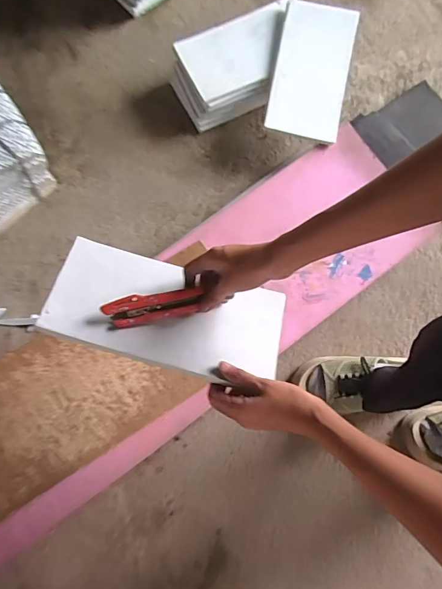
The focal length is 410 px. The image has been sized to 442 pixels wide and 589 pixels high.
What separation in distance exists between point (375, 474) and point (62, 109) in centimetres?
85.9

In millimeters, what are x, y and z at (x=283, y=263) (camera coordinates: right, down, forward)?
(57, -29, 407)

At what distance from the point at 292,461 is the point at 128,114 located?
763 mm

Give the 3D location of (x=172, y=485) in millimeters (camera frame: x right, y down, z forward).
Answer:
(-87, 334, 688)

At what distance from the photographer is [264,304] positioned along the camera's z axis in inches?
20.06

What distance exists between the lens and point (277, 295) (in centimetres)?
52.0

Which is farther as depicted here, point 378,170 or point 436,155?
point 378,170

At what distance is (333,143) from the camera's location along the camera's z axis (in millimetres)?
831

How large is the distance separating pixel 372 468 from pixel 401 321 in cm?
53.1

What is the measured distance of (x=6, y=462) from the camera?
0.590 metres

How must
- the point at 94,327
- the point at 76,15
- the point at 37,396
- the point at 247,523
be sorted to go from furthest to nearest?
the point at 76,15
the point at 247,523
the point at 37,396
the point at 94,327

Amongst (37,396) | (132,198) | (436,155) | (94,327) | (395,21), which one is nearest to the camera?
(436,155)

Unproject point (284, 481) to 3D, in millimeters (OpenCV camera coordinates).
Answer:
(107, 329, 719)

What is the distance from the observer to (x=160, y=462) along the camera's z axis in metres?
0.693

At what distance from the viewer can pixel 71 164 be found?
82.2 cm

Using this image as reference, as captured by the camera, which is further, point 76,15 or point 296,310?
point 76,15

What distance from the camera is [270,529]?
69.7 centimetres

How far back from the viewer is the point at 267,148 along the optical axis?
893mm

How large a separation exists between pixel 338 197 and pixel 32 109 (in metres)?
0.640

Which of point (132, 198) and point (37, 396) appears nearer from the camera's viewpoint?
point (37, 396)

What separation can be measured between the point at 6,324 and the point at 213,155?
1.758ft

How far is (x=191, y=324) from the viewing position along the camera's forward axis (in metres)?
0.473

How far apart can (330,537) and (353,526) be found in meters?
0.045
